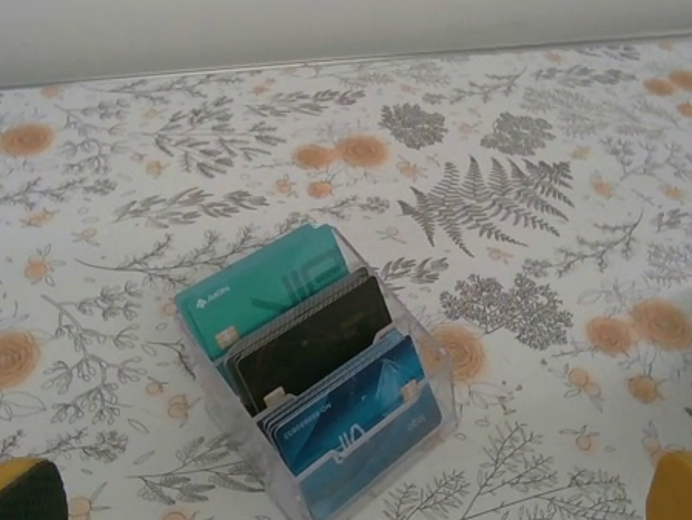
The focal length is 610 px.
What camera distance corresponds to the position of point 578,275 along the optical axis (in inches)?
16.58

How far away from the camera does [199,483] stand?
1.010 ft

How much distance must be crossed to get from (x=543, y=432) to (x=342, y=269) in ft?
0.477

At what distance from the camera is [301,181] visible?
0.462m

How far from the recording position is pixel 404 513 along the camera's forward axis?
1.006ft

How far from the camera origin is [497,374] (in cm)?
36.4

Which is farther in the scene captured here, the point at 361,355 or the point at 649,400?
the point at 649,400

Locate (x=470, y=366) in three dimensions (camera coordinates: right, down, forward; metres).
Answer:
(0.075, 0.064, 0.366)

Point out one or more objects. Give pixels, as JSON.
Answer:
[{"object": "clear box", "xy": [318, 506]}]

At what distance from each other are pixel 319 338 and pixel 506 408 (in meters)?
0.122

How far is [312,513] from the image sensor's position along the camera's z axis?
11.25 inches

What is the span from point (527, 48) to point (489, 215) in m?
0.272

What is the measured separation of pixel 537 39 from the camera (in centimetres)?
69.4

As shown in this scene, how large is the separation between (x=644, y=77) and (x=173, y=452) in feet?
1.829

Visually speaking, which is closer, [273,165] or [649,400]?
[649,400]

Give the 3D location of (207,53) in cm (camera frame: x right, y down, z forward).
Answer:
(-13.9, -20.7, 60.4)

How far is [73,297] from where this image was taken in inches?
14.85

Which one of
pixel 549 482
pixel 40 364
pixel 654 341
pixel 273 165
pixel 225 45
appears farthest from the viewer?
pixel 225 45
